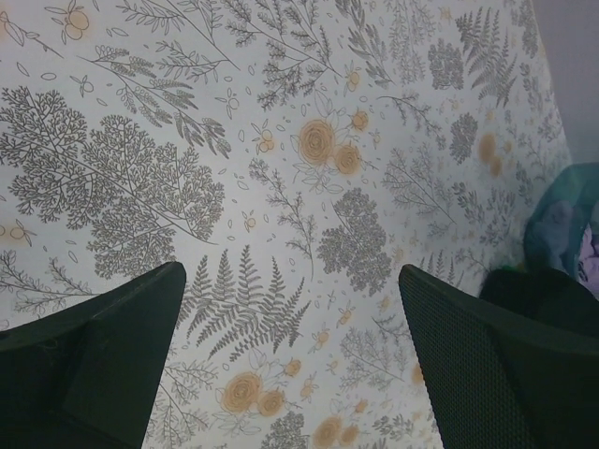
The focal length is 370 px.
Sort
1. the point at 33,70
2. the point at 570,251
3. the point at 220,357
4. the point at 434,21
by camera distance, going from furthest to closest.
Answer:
the point at 570,251 > the point at 434,21 > the point at 220,357 > the point at 33,70

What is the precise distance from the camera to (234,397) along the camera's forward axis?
1.086 feet

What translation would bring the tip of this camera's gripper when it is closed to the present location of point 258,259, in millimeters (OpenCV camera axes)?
(-27, 9, 167)

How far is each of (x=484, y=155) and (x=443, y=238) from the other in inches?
5.02

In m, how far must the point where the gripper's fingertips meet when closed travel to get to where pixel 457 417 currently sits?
0.077

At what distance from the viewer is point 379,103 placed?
359 millimetres

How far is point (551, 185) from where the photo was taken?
625mm

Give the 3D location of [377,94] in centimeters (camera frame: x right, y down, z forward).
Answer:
(8.3, -12.9, 35.5)

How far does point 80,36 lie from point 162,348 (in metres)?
0.193

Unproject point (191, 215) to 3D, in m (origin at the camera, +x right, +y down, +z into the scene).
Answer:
(-0.075, -0.009, 0.273)

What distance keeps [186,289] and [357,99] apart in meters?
0.228

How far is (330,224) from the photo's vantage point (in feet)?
1.162

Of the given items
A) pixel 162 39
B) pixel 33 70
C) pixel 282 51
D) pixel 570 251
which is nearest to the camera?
pixel 33 70

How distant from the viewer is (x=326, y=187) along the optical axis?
34.1 centimetres

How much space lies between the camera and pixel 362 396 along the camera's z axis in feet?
1.447

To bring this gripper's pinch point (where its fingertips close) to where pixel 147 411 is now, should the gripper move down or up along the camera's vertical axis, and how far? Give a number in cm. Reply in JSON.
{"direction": "down", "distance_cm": 4.1}

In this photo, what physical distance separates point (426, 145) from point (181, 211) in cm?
28.5

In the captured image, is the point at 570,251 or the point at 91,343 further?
the point at 570,251

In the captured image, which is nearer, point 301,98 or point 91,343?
point 91,343

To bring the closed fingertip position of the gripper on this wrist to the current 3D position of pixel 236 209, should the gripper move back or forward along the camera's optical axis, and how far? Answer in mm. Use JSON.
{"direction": "forward", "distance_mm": 144}

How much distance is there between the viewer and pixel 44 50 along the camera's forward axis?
0.204m

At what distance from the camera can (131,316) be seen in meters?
0.104

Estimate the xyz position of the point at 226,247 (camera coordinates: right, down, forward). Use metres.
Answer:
(-0.052, 0.016, 0.296)

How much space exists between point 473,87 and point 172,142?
37.1 cm

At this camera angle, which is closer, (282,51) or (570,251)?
(282,51)

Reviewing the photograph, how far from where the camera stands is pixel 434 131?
0.416m

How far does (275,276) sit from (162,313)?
8.05 inches
